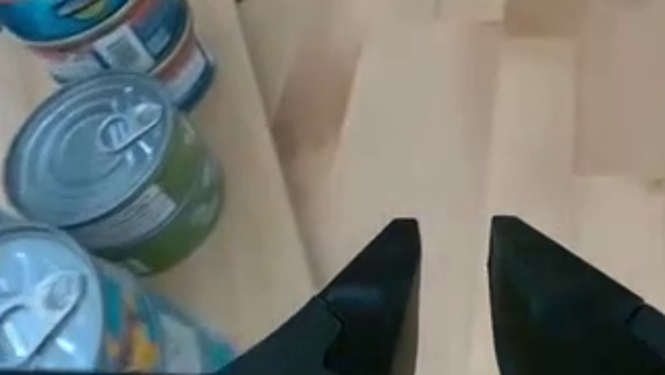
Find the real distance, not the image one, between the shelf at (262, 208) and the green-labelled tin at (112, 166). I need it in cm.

7.8 centimeters

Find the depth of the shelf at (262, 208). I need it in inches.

13.9 inches

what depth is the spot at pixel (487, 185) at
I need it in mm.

370 millimeters

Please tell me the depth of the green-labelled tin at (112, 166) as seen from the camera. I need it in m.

0.310 meters

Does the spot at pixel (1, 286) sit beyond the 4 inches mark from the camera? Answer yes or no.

yes

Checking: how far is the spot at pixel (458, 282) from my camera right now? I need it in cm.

34.7 centimeters

